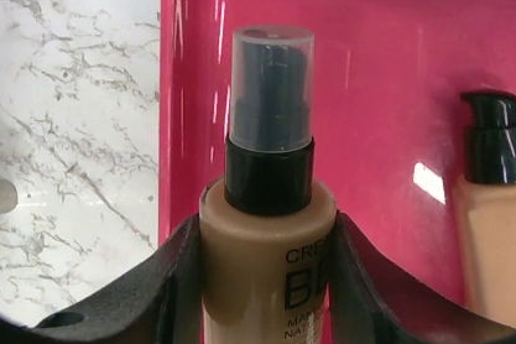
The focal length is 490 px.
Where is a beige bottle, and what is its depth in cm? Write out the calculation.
Location: (266, 215)
Endpoints: (202, 196), (336, 212)
Apparent span = √((336 − 202)² + (212 − 196)²) = 135 px
Actual span ≈ 3.5 cm
Depth = focal length × actual span / apparent span = 490 × 3.5 / 135 = 12.7 cm
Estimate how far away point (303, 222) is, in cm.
11.9
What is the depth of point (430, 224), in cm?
19.4
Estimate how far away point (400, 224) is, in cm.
19.7
